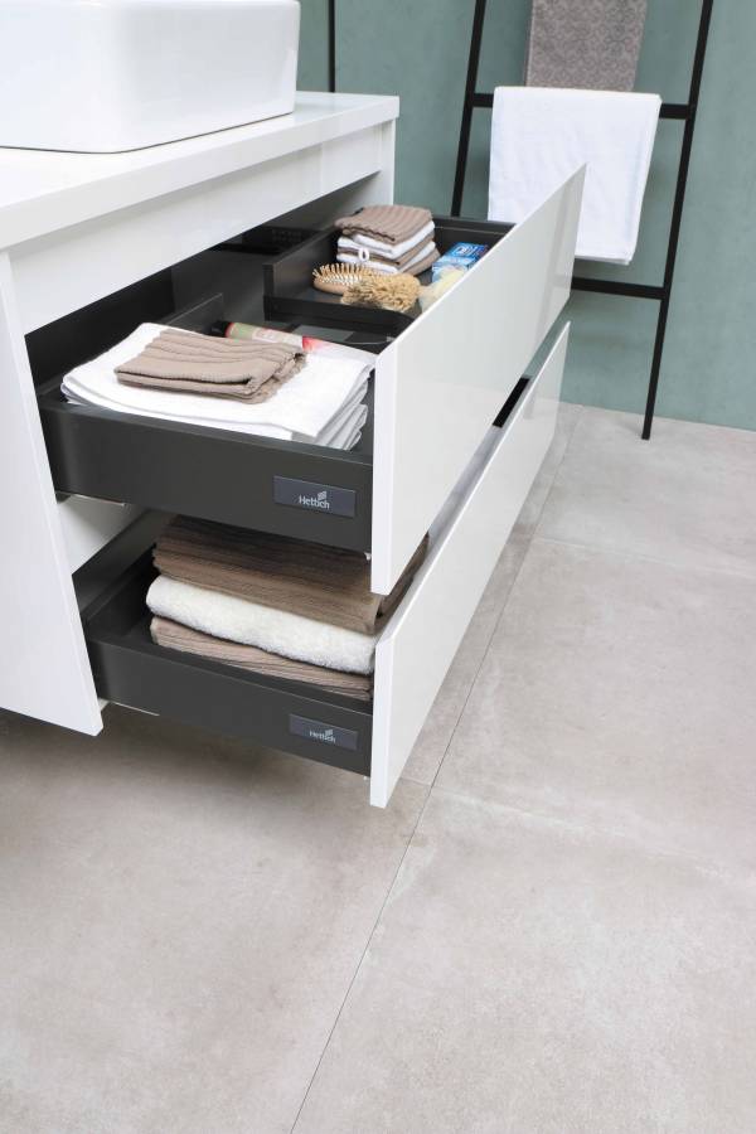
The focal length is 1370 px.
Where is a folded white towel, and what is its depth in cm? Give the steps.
Location: (267, 418)
Edges: (63, 386), (360, 401)
Size in pixels = √((360 - 63)² + (401 - 386)²) = 297 px
Actual size ≈ 36.9 cm
Distance from the camera = focal length · actual size / size in pixels = 1370 · 36.9 / 297 = 170.2 cm
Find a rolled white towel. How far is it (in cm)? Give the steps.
Location: (261, 625)
Edges: (148, 592), (372, 658)
Size in pixels = √((372 - 148)² + (658 - 592)²) = 234 px
Actual size ≈ 31.4 cm
Distance from the camera = focal length · actual size / size in pixels = 1370 · 31.4 / 234 = 183.8 cm
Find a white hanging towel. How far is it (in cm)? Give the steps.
Location: (567, 146)
Edges: (494, 106), (641, 204)
Size in pixels = √((641 - 494)² + (204 - 106)²) = 177 px
Actual size ≈ 39.1 cm
Distance from the camera = focal length · actual size / size in pixels = 1370 · 39.1 / 177 = 302.6 cm
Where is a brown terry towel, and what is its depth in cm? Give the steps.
Location: (280, 572)
Edges: (156, 544), (398, 600)
Size in pixels = √((398 - 156)² + (600 - 544)²) = 248 px
Actual size ≈ 33.7 cm
Distance from the camera = focal length · actual size / size in pixels = 1370 · 33.7 / 248 = 186.2 cm
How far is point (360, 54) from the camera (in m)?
3.41
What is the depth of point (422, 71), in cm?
337.3
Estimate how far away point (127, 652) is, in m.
1.84
